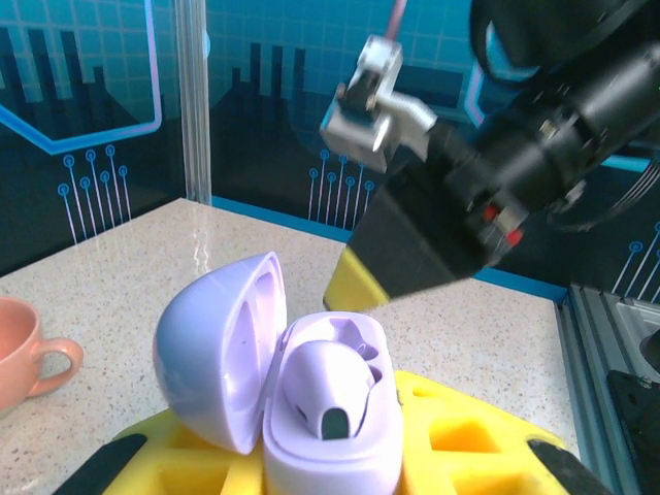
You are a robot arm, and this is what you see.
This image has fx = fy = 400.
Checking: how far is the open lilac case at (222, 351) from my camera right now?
5.1 cm.
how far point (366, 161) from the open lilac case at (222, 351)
21.1 cm.
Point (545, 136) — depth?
19.0 cm.
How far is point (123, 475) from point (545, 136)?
20.6 cm.
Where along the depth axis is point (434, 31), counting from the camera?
58.9 cm.
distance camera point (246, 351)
6.5 cm.
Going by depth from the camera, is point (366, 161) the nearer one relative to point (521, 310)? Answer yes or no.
Yes.
